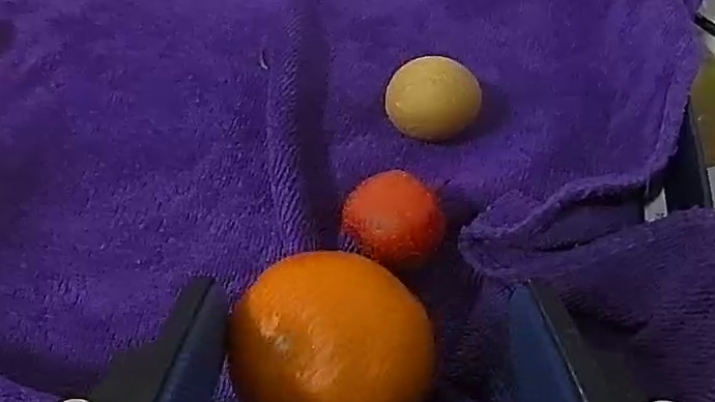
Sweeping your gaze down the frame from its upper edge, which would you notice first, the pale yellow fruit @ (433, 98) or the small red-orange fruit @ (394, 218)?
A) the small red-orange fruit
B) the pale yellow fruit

B

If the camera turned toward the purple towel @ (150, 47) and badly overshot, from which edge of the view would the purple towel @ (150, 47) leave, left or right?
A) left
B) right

B

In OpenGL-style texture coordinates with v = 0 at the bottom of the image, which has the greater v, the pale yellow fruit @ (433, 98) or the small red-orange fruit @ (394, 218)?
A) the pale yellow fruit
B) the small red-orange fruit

A

